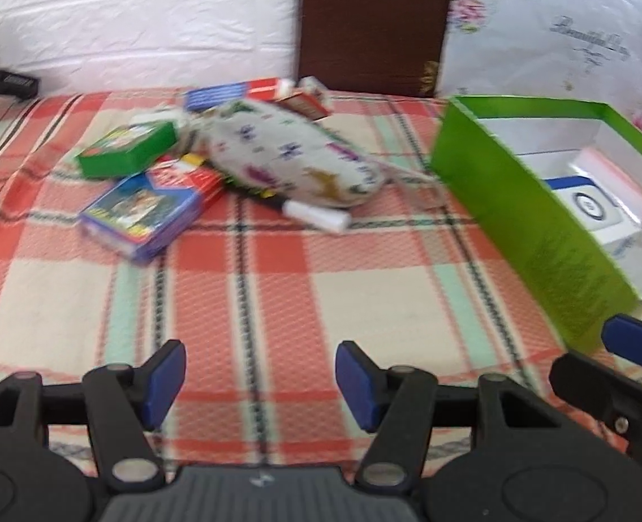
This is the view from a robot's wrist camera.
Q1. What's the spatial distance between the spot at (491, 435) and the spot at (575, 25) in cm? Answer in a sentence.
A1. From the spot at (491, 435) to the spot at (575, 25) it is 57.8 cm.

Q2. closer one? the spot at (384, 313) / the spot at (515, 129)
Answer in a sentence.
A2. Out of the spot at (384, 313) and the spot at (515, 129), closest to the camera is the spot at (384, 313).

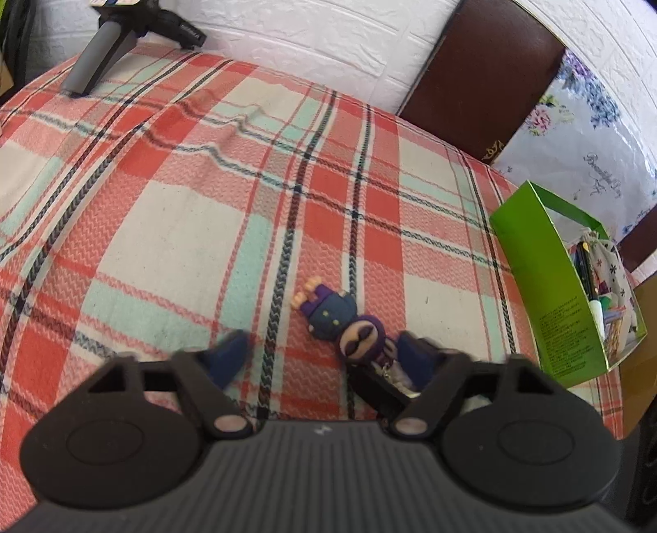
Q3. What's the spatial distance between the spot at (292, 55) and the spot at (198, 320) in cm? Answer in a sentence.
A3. From the spot at (292, 55) to the spot at (198, 320) it is 38.2 cm.

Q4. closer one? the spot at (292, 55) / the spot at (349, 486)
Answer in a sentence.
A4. Out of the spot at (292, 55) and the spot at (349, 486), closest to the camera is the spot at (349, 486).

